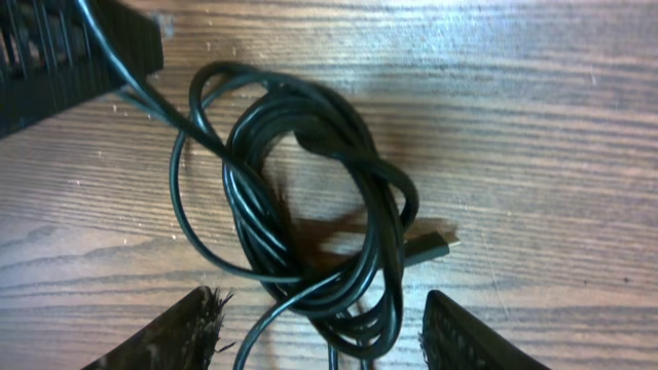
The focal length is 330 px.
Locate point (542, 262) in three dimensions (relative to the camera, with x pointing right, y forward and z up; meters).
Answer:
(0.094, 0.143, -0.034)

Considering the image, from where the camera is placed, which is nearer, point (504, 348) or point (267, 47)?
point (504, 348)

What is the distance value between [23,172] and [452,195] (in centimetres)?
23.6

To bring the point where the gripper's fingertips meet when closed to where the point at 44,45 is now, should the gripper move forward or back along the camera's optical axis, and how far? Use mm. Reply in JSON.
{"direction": "back", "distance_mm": 18}

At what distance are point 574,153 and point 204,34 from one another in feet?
0.542

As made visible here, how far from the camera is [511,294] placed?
14.9cm

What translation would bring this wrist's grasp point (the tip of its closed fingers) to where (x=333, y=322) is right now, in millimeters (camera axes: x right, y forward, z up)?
(4, 66, -32)

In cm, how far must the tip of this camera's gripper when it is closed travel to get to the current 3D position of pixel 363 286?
5.2

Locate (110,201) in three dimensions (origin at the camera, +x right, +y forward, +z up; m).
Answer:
(-0.120, 0.183, -0.010)

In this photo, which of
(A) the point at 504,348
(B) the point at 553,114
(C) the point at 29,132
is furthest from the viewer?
(C) the point at 29,132

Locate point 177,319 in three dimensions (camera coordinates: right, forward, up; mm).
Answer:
(-32, 71, -29)

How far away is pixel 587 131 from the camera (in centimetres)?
12.8

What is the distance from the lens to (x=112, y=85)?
3.58 inches

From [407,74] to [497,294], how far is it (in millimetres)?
106

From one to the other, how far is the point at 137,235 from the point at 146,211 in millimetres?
17

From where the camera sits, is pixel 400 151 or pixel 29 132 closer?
pixel 400 151

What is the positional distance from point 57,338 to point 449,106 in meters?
0.276

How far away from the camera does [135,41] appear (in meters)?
0.094

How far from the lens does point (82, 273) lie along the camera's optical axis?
200mm

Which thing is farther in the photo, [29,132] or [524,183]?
[29,132]

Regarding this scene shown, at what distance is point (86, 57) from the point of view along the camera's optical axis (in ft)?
0.277

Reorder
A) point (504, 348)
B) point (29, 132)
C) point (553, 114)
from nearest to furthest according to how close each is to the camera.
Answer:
point (504, 348), point (553, 114), point (29, 132)

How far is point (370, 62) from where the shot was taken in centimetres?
13.9

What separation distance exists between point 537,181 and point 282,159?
0.361 feet

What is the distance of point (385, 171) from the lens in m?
0.131

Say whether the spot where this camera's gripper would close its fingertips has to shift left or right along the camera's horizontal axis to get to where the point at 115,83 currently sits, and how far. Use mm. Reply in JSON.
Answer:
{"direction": "left", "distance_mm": 58}

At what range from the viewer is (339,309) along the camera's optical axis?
5.93 inches
